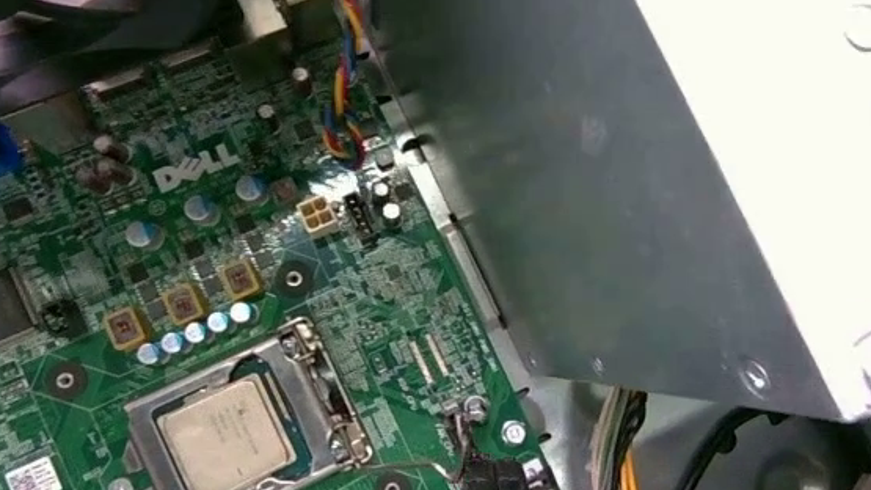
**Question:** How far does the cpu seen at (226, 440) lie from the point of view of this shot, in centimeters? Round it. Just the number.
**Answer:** 19

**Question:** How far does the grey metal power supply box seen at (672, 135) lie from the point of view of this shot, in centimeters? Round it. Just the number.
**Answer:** 8

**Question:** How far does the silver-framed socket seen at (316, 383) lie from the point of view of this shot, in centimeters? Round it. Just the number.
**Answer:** 20

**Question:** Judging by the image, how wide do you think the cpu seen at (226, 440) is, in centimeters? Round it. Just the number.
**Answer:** 3

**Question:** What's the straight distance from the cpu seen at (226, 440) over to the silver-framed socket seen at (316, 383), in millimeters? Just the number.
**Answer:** 31

